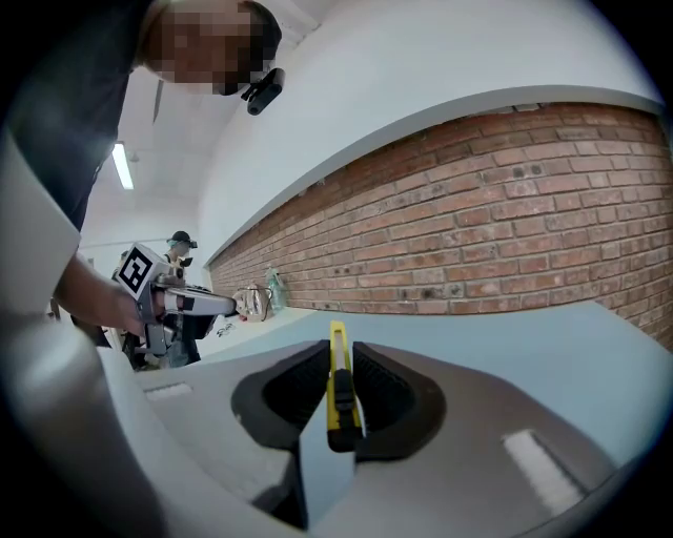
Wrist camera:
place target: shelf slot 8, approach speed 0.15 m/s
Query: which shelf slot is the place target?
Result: The place target is shelf slot 8.
Query: depth of the yellow utility knife near [337, 391]
Report lengths in cm. Tell me briefly.
Result: It's 8.4 centimeters away.
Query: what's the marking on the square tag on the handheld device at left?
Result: Black and white fiducial-style pattern
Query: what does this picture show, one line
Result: A gripper holds a yellow and black tool above a pale blue tabletop beside a brick wall, with people in the room at left.
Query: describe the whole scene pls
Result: A fisheye view looks past a gripper with black fingers holding a yellow and black tool over a light blue surface. A person in dark clothing leans in at the left with another handheld device, and someone else is visible further back. Behind the surface is a red brick wall section with white wall above it.
Query: Tell me which of pixel [238, 316] and pixel [349, 337] is more distant from the lens. Tell me briefly.
Result: Pixel [238, 316] is further away.
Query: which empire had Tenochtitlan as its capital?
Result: Tenochtitlan was the capital of the Aztec Empire.
